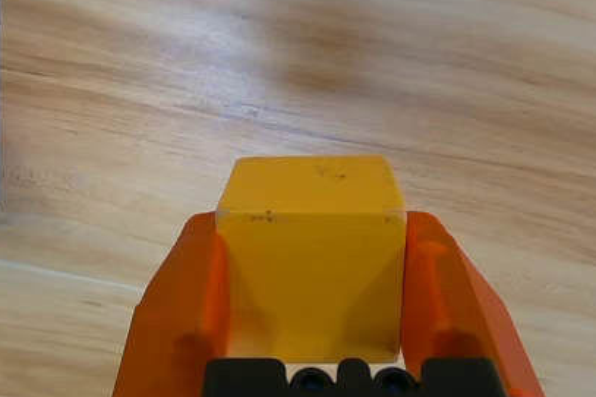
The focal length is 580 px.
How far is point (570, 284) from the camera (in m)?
0.274
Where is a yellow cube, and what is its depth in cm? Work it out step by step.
Pixel: (309, 226)
Endpoints: (229, 259), (403, 259)
Size in pixels = 403 - 229 = 174 px
True size ≈ 3.9 cm
Depth = focal length * true size / size in pixels = 580 * 3.9 / 174 = 13.0 cm
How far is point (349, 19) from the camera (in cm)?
22.1
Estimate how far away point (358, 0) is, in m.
0.217
